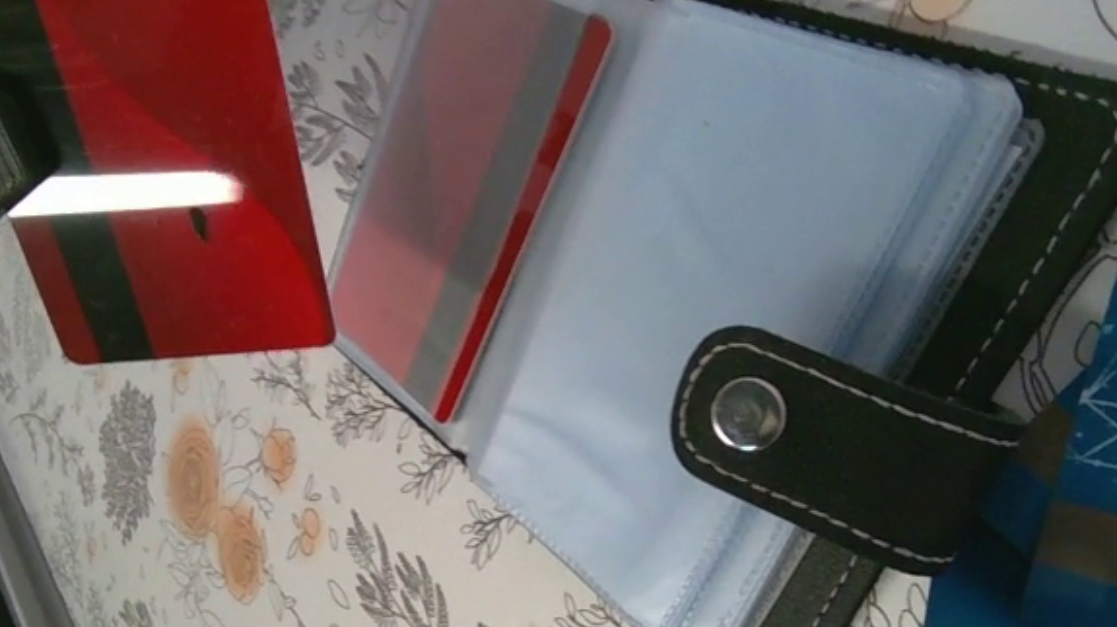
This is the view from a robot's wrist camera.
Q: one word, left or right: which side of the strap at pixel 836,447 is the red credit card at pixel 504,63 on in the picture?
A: left
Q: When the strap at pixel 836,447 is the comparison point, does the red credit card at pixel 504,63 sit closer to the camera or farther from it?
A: farther
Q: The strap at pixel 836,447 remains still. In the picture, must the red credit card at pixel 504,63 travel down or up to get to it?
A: down
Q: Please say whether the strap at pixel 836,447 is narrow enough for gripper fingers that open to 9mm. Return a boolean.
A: false
